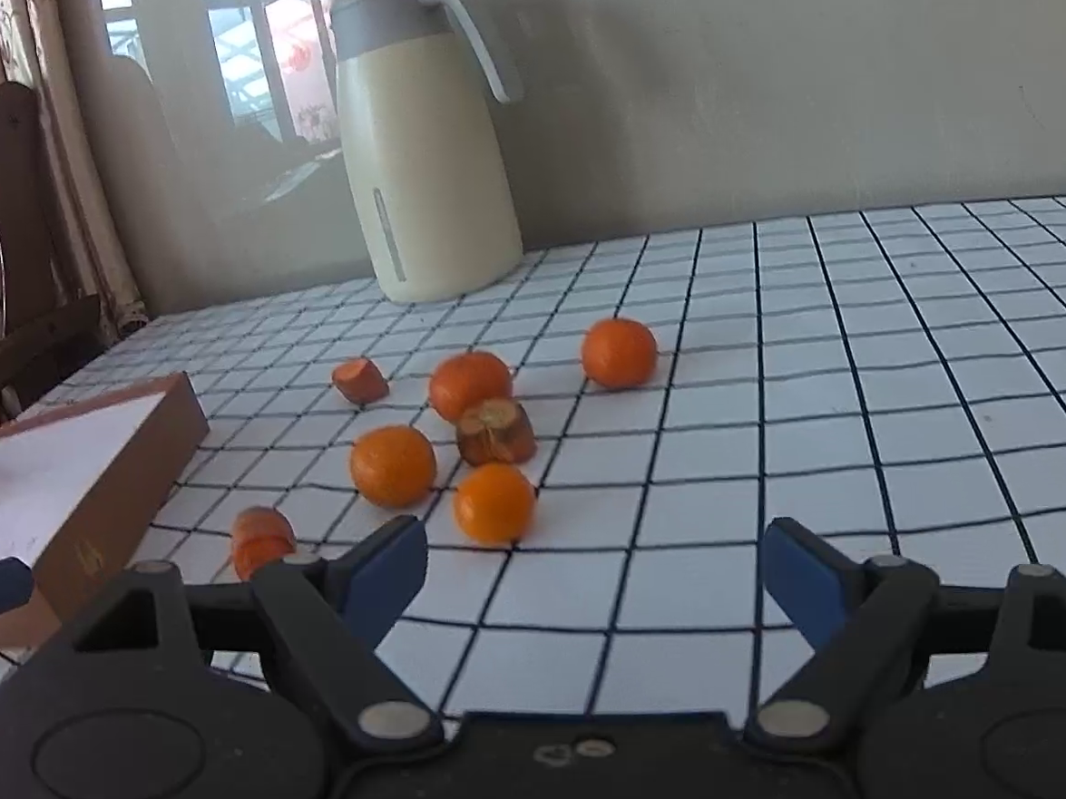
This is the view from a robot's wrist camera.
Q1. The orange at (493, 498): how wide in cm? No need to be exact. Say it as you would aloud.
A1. Three centimetres

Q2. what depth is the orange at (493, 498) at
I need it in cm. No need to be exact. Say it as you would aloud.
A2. Twenty-five centimetres

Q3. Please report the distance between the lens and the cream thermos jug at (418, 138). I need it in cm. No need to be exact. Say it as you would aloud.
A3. Forty-nine centimetres

